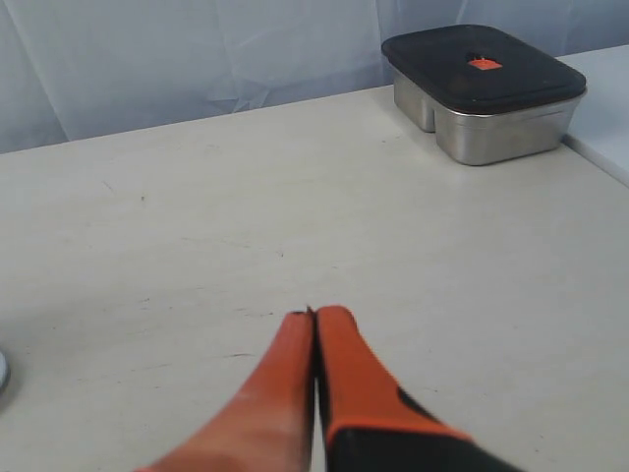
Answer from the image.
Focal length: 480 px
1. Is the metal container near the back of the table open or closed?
The metal container is closed.
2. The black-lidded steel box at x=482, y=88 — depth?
18.1 inches
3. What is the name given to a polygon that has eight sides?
A polygon with eight sides is called an octagon.
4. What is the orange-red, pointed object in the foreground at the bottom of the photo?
It is the gripper of the robot or hand-held device.
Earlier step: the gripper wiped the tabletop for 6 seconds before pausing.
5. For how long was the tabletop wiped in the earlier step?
6 seconds
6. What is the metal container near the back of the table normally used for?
Storing food or other items
